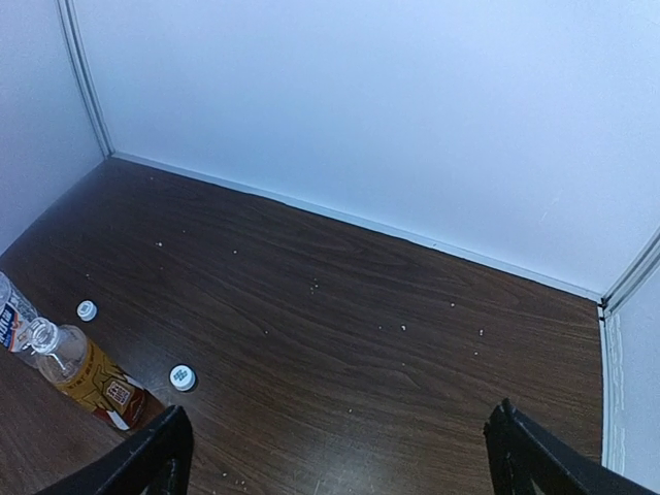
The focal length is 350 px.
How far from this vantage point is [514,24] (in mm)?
317

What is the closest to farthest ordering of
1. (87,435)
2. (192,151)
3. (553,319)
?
(87,435) < (553,319) < (192,151)

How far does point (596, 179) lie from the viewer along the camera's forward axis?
1.286ft

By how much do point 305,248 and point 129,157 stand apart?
1.746ft

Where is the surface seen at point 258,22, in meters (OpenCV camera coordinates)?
(-0.112, -0.325, 0.430)

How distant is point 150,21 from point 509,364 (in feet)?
2.636

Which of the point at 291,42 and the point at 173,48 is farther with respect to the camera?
the point at 173,48

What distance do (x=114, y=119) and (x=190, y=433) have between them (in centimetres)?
84.1

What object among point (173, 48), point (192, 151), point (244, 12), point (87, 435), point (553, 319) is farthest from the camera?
point (192, 151)

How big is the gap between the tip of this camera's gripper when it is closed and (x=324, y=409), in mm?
314

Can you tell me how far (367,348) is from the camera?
43.3 cm

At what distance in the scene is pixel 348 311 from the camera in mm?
469

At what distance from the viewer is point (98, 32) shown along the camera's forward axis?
52.5 cm

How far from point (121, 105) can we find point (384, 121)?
1.954ft

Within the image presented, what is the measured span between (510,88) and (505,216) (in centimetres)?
20.1

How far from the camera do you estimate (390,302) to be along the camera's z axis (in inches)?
19.01

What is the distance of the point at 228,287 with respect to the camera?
0.489m

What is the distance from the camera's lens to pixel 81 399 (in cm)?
25.7

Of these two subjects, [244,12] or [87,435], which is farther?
[244,12]

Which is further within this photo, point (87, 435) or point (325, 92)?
point (325, 92)

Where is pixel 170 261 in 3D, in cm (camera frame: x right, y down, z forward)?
(-26.1, 2.5, 51.6)

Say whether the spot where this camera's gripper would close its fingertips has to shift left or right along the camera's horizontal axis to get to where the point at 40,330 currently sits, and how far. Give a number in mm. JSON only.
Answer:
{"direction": "left", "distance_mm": 266}

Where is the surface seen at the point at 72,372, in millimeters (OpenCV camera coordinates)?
(-238, 115, 241)

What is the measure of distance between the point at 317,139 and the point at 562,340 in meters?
0.493

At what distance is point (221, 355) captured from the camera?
41.5cm

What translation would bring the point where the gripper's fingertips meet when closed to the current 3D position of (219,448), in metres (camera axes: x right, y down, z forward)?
(-0.131, 0.172, 0.241)

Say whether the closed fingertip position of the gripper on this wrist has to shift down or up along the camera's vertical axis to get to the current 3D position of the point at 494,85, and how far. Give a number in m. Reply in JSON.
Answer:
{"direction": "up", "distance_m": 0.256}
